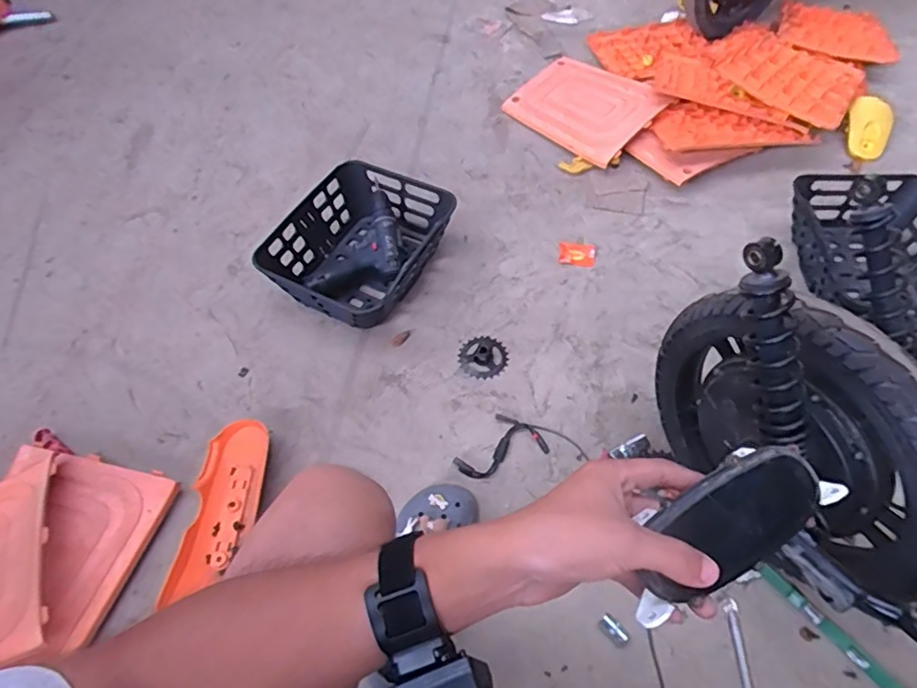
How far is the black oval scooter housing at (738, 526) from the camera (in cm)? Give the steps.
Edges: (636, 618), (843, 487)
Physical size ≈ 15.1 cm
Size in pixels = √((843 − 636)² + (618 − 487)²) = 245 px
Focal length ≈ 580 px
Depth = focal length × physical size ÷ size in pixels = 580 × 15.1 ÷ 245 = 35.7 cm
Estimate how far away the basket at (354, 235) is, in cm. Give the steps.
Edges: (407, 176), (308, 307)
Physical size ≈ 30.7 cm
Size in pixels = √((407 − 308)² + (307 − 176)²) = 164 px
Depth = focal length × physical size ÷ size in pixels = 580 × 30.7 ÷ 164 = 108.6 cm
